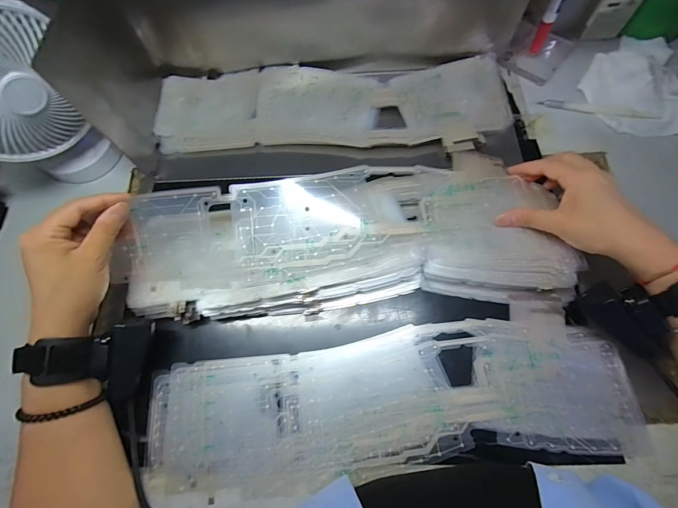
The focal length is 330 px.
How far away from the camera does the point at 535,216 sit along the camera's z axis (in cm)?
32.8

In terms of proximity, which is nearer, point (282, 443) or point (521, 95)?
point (282, 443)

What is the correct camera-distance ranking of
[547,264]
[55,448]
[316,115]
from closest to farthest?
[55,448], [547,264], [316,115]

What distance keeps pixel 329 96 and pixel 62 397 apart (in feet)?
1.409

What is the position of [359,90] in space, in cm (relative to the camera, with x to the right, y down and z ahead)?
(2.8, -22.2, 44.6)

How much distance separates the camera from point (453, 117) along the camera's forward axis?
423mm

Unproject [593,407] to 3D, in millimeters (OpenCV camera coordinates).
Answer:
(241, 145, 312)

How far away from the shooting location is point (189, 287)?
13.24 inches

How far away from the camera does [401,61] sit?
0.466 metres

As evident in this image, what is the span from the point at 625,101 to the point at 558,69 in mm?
93

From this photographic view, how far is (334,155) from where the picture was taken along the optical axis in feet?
1.384

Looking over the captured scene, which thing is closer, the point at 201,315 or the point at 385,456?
the point at 385,456

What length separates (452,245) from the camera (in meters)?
0.341

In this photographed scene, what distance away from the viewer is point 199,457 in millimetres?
311

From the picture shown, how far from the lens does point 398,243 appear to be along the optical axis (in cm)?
34.0

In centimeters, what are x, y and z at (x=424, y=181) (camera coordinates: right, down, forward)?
(9.4, -8.0, 36.4)

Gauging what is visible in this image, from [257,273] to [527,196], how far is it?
0.305 meters

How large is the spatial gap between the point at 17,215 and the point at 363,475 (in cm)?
51.8

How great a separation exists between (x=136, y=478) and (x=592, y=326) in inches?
18.11

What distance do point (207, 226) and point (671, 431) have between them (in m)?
0.481

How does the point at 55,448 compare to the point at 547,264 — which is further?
the point at 547,264

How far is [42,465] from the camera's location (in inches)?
10.15

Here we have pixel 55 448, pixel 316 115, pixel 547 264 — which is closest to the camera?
pixel 55 448
